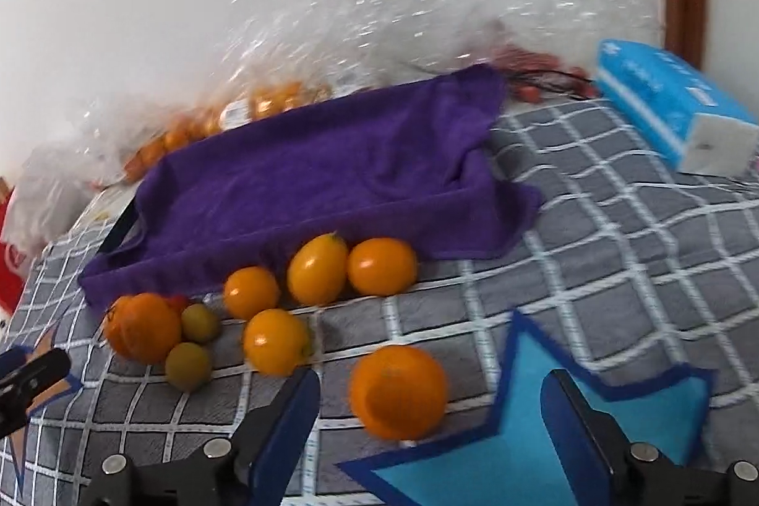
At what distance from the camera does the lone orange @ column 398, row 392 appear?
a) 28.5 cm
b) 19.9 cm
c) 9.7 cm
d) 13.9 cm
d
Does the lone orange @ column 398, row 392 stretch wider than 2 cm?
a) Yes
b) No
a
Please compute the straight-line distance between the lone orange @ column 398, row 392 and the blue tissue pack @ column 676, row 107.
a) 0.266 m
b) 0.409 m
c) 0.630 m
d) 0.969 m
a
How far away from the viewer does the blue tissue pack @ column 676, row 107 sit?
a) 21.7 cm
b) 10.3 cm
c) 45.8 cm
a
